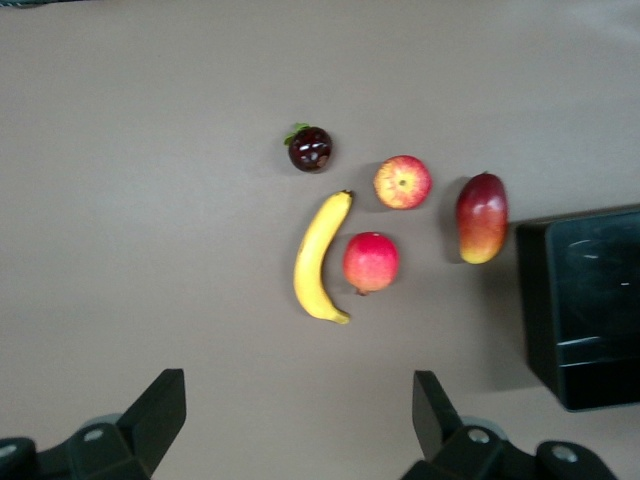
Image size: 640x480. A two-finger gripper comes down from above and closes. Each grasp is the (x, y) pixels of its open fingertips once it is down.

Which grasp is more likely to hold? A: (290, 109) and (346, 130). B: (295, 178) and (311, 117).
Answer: B

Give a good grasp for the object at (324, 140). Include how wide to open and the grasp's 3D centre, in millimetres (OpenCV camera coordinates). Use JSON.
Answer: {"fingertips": [[283, 160], [336, 135]], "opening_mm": 81, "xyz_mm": [-18, -133, 536]}

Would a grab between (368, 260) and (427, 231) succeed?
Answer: No

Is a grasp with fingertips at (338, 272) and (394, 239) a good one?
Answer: Yes

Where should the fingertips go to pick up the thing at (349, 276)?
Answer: [[341, 278], [397, 242]]

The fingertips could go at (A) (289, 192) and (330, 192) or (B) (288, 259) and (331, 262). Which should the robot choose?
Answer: B

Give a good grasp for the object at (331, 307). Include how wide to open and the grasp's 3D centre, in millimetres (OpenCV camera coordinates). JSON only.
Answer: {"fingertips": [[290, 258], [330, 259]], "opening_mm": 59, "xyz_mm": [-19, 21, 563]}

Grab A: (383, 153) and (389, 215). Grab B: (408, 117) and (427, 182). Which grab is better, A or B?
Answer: A

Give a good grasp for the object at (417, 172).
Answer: [[390, 150], [409, 215]]

